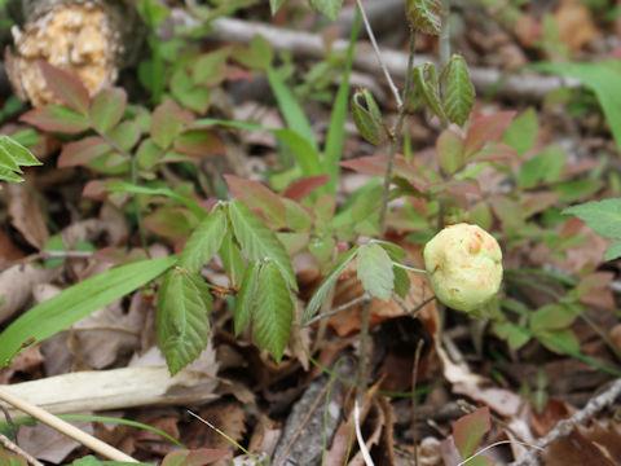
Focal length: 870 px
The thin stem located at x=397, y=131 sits 35.5 centimeters from the camera.
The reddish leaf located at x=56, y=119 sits 41.5 centimeters from the camera.
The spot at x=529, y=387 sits 44.6 centimeters from the camera.
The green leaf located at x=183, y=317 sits 32.2 centimeters from the camera.
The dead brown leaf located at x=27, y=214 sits 45.5 centimeters from the camera.
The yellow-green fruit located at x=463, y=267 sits 30.2 centimeters from the camera.
